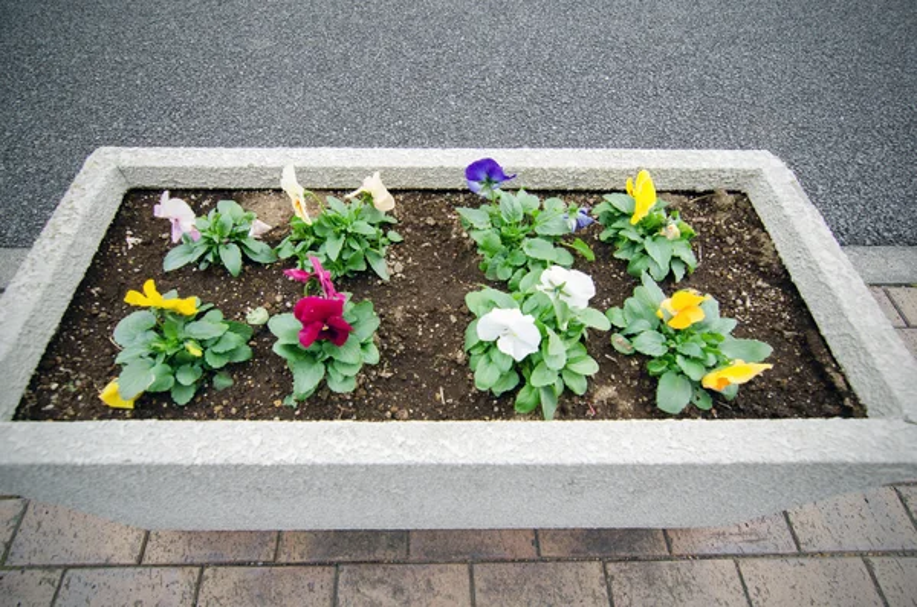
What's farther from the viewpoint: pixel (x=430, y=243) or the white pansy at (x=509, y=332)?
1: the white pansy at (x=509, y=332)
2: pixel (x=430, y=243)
2

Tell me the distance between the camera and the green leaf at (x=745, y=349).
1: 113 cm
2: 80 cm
2

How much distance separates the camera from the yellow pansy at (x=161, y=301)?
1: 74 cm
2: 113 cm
1

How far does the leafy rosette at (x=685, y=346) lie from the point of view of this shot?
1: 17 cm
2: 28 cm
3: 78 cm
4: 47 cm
3

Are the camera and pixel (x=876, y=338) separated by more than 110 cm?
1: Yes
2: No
2

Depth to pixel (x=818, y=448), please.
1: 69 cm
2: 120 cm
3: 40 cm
1

